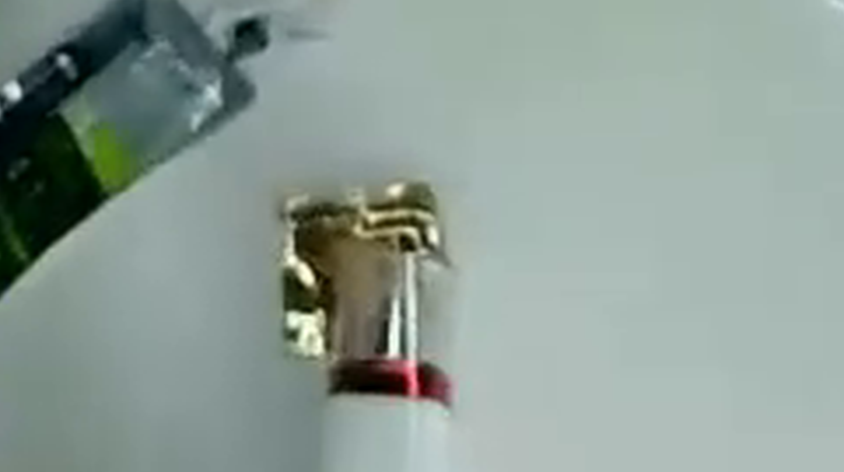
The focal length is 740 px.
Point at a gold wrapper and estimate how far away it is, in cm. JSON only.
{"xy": [365, 256], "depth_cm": 27.2}
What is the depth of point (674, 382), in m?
0.252
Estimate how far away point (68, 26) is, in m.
0.351
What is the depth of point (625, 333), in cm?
26.1
